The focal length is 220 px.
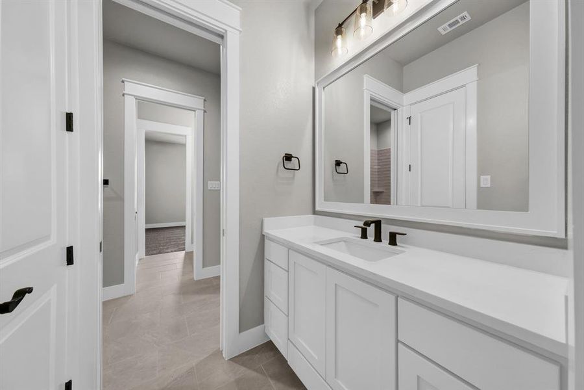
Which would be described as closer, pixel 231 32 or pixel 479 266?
pixel 479 266

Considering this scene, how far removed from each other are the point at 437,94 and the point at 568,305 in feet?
3.25

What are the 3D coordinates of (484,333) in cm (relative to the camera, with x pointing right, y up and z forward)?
(49, -35, 56)

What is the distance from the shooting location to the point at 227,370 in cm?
140

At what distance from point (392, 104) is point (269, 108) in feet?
2.84

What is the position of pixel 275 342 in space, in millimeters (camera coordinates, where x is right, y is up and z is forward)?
(-111, -989, 1488)

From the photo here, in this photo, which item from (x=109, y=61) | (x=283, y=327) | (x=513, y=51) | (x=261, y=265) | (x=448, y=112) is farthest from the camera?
(x=109, y=61)

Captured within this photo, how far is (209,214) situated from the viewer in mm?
2975

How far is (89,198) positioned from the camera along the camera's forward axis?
1.05 meters

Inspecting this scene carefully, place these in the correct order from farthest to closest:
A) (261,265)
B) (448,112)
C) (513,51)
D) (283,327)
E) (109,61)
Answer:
(109,61), (261,265), (283,327), (448,112), (513,51)

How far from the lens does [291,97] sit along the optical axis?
1.81 meters

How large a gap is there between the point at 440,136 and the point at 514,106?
275 millimetres

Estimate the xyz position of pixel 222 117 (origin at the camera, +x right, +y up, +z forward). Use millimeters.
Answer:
(-499, 550, 1583)

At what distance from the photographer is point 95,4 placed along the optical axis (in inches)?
42.5

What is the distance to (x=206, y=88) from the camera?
3016mm

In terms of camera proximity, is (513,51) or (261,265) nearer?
(513,51)

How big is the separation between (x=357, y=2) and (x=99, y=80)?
5.59 ft

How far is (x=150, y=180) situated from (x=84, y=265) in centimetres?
668

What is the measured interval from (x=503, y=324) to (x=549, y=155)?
68 cm

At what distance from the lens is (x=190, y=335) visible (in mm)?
1755

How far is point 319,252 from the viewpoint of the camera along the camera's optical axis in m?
1.07

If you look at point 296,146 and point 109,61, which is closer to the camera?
point 296,146

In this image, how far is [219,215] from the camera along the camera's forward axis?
10.1ft
